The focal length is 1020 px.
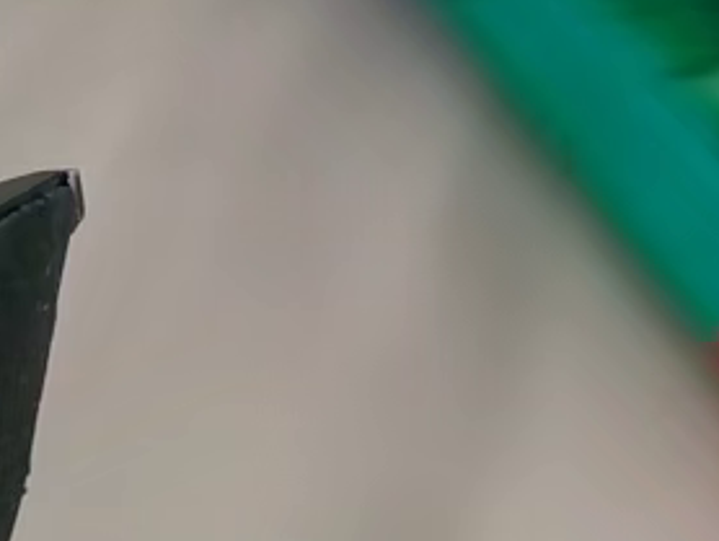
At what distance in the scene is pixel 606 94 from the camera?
8.94 inches

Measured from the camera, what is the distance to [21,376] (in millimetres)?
89

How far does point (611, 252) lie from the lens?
0.25 meters

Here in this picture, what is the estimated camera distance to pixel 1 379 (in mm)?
83

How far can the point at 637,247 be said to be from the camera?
22.7 centimetres

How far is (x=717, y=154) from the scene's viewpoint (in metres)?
0.21

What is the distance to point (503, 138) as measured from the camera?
264 millimetres

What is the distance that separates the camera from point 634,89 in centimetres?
22.2

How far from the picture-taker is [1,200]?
3.39 inches
